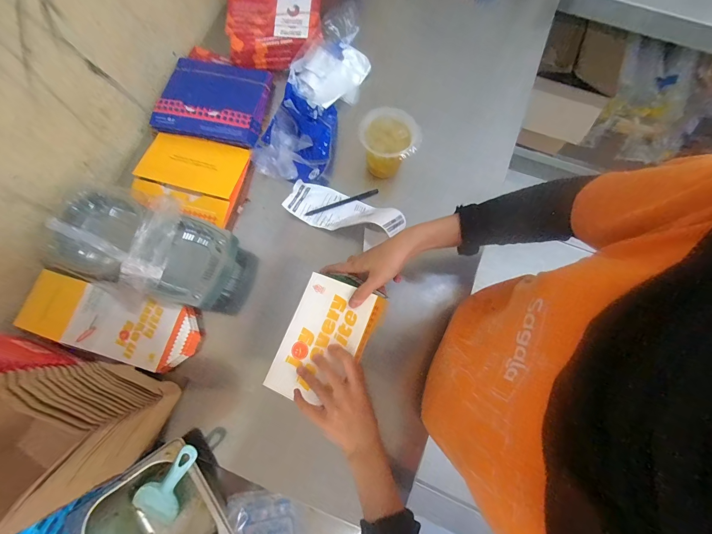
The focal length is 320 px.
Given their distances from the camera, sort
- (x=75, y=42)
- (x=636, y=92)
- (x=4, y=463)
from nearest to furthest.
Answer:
(x=4, y=463) < (x=75, y=42) < (x=636, y=92)

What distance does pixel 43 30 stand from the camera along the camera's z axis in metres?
0.414

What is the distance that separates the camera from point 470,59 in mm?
1134

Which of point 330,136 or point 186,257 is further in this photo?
point 330,136

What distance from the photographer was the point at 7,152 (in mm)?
424

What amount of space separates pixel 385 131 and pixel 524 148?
3.557ft

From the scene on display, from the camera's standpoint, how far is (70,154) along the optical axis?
19.66 inches

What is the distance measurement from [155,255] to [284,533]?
0.476 meters

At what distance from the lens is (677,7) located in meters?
0.844

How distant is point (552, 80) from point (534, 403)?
1.173 m

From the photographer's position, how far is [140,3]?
1.711 feet

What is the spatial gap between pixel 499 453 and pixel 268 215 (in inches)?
19.54

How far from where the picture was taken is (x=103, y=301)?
0.489 meters

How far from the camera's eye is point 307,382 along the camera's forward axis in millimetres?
427

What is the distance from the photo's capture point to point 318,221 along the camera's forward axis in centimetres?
57.1

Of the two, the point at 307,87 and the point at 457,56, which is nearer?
the point at 307,87

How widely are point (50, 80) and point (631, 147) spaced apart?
62.52 inches

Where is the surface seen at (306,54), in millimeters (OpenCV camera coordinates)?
(-94, -404, 613)

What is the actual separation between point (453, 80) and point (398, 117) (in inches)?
34.81

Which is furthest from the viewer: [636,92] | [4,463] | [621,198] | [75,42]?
[636,92]

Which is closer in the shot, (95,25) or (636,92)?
(95,25)

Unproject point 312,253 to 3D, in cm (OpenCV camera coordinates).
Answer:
(-8.3, -2.6, 61.7)

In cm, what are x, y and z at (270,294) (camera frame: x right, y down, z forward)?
(-16.3, 5.2, 61.3)
